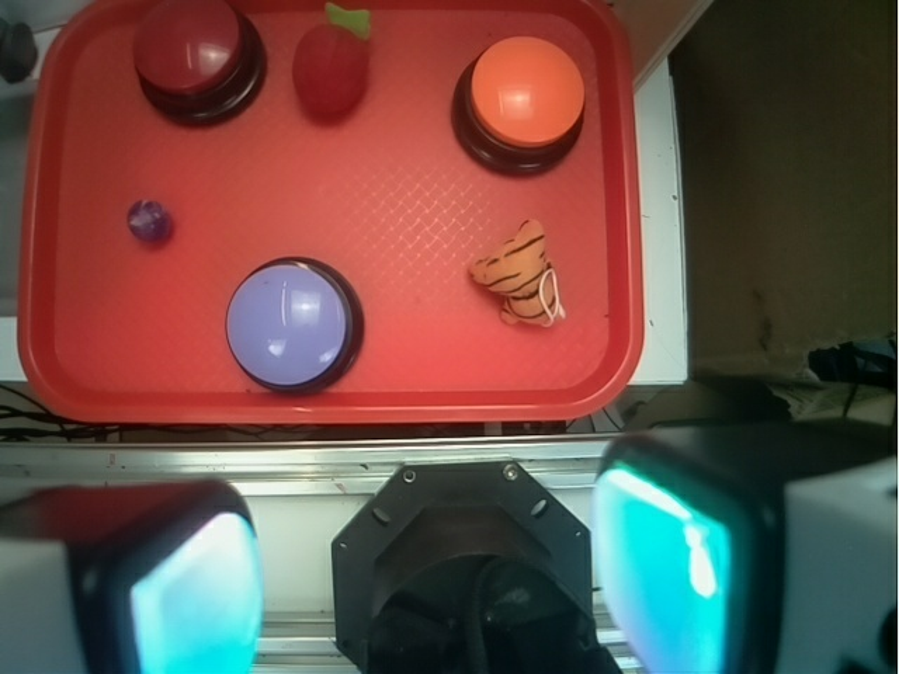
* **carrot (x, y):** carrot not found
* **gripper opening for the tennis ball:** not in frame
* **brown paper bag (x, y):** not in the image
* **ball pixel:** (149,219)
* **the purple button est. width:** 0.075 m
